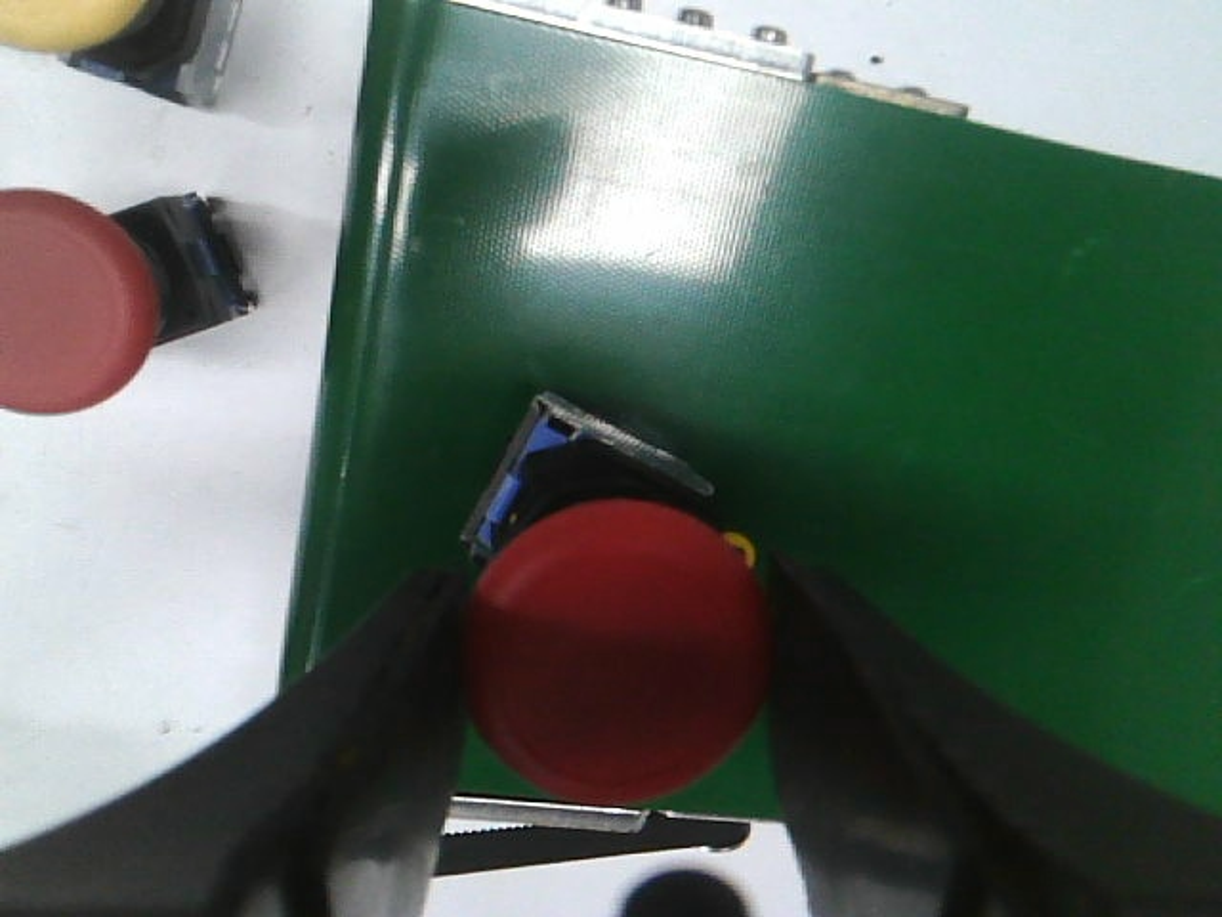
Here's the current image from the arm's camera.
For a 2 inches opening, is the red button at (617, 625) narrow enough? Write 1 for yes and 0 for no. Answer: 1
